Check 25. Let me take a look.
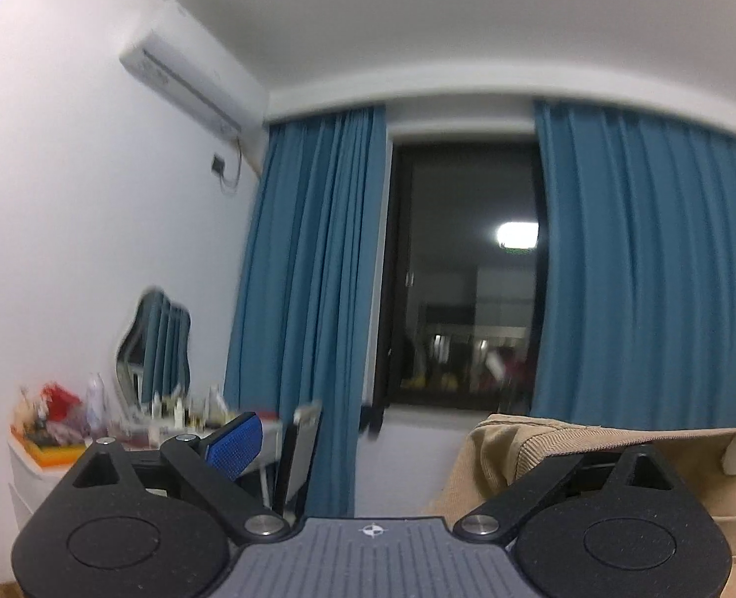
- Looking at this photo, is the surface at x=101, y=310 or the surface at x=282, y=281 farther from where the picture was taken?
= surface at x=282, y=281
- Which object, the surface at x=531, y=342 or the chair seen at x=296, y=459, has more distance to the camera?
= surface at x=531, y=342
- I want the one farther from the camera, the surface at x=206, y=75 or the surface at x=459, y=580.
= surface at x=206, y=75
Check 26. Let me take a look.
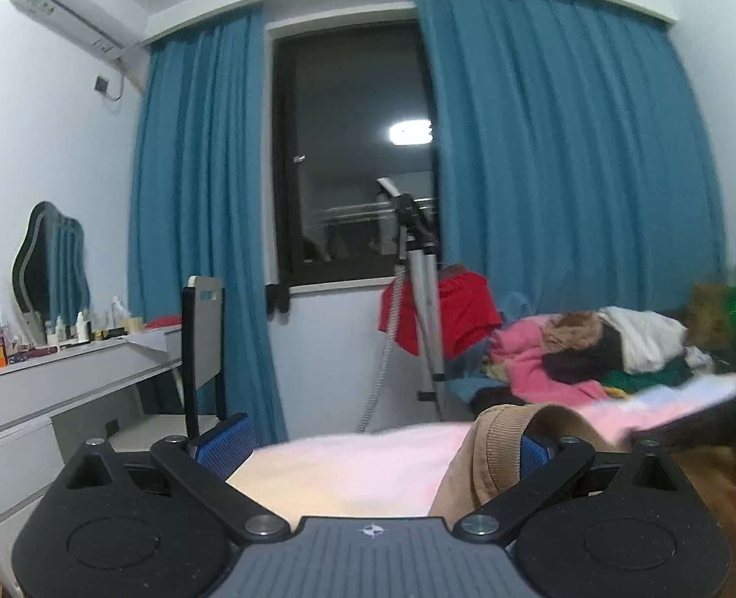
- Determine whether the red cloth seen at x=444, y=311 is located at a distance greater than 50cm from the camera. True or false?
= true
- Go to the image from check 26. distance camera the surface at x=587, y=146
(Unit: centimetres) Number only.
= 135
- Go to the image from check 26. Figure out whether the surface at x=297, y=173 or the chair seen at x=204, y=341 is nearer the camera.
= chair seen at x=204, y=341
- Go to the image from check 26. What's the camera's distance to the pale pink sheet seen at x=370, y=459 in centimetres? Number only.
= 34
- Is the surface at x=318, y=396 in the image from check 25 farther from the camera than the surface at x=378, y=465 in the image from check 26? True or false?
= true
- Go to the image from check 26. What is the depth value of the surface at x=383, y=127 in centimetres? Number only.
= 167
